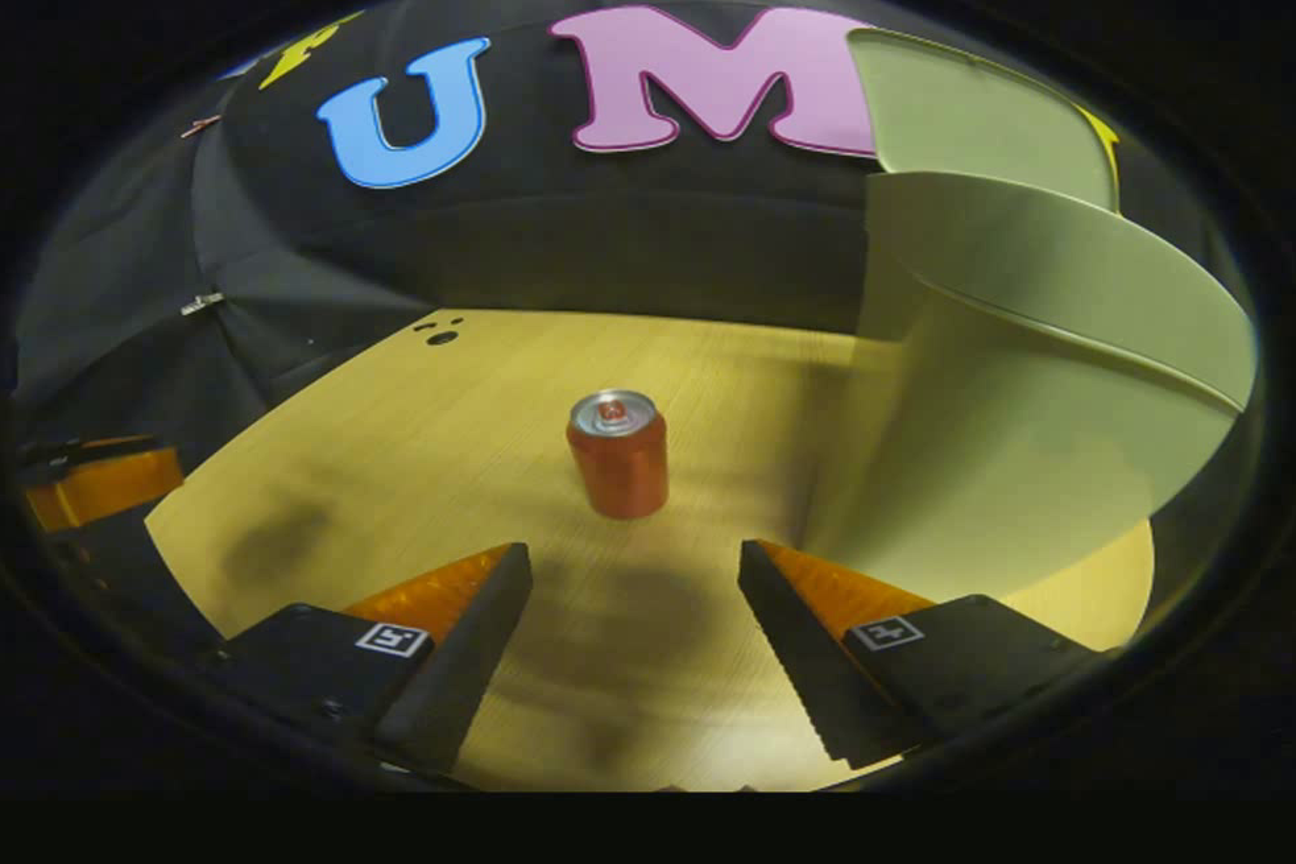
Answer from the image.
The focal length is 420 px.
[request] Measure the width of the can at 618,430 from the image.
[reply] approximately 6.4 cm
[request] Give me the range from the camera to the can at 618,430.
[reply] approximately 27.6 cm
